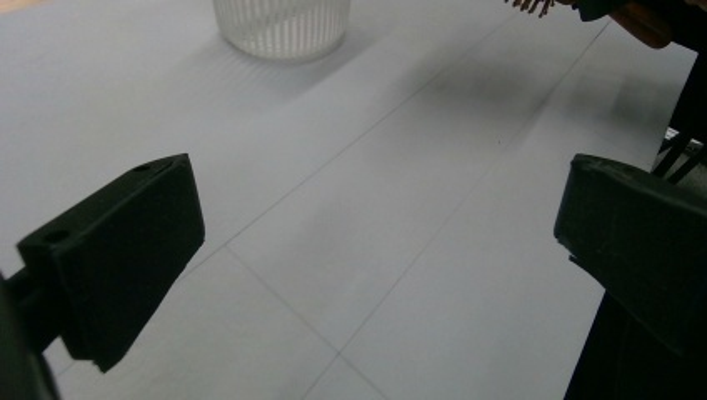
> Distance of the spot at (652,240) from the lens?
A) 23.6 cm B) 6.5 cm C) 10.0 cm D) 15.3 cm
B
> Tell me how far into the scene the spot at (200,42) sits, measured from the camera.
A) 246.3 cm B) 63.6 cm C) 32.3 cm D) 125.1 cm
C
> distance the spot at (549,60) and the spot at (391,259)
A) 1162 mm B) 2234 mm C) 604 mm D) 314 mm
D
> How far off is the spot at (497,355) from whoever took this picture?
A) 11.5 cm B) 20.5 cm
B
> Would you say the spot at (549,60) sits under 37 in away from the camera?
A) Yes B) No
A
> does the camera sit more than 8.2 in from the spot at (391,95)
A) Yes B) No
A
